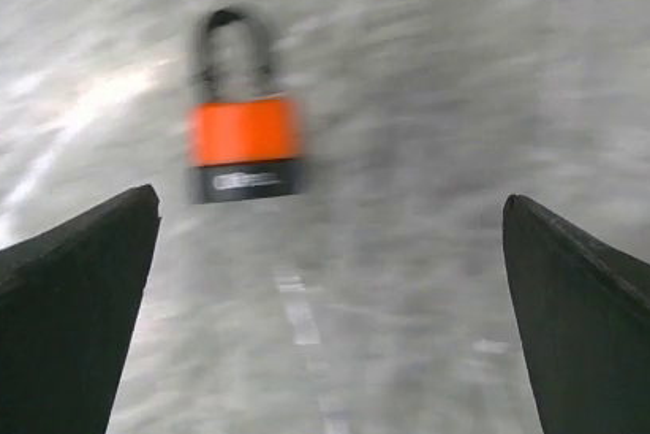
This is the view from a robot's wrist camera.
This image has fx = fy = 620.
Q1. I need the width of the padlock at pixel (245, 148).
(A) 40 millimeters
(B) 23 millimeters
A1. (A) 40 millimeters

